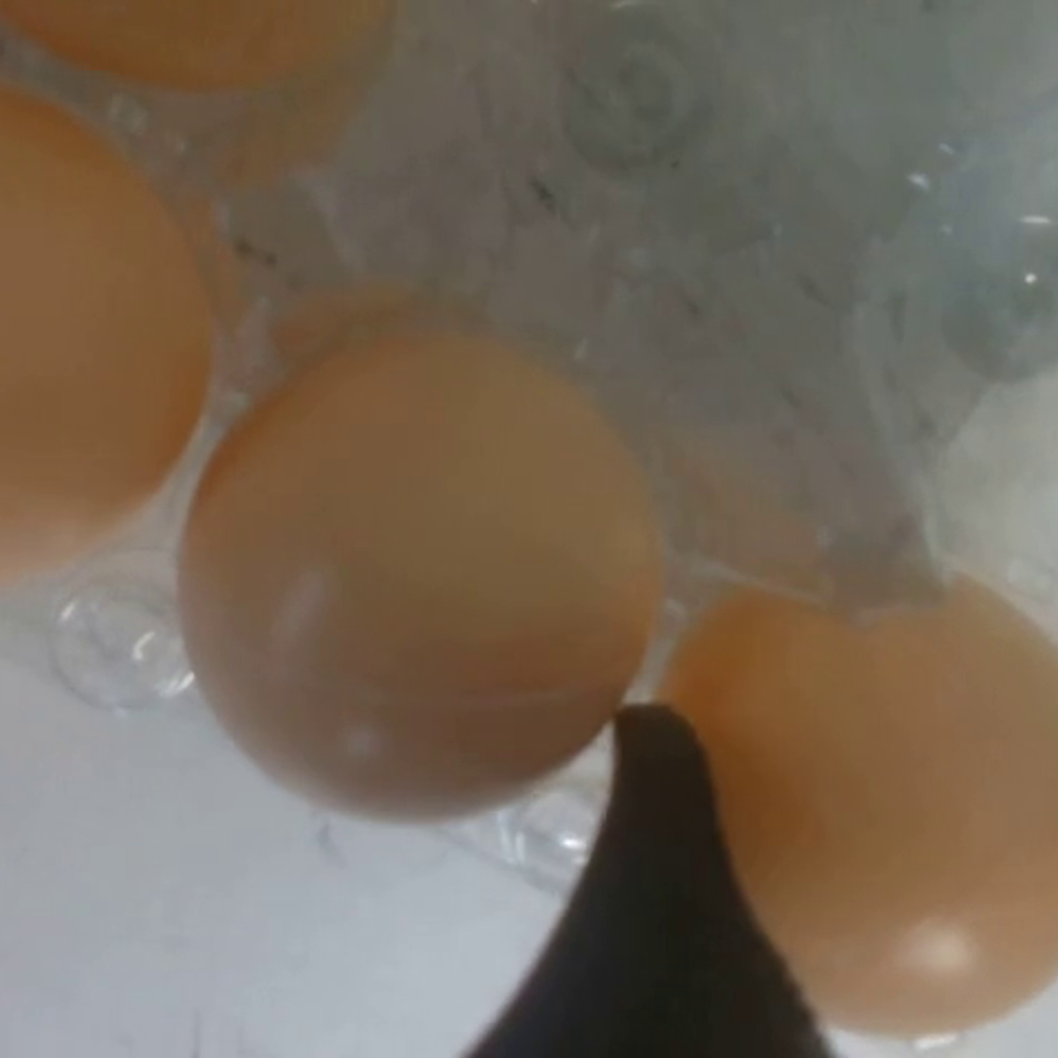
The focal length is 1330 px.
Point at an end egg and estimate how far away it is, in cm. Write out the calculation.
Pixel: (907, 805)
Endpoints: (843, 613), (1011, 1011)
Size in pixels = √((1011 − 843)² + (1011 − 613)²) = 432 px
True size ≈ 3.9 cm
Depth = focal length × true size ÷ size in pixels = 1330 × 3.9 ÷ 432 = 12.0 cm
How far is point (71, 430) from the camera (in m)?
0.11
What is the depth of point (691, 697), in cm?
13.0
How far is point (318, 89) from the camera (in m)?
0.14
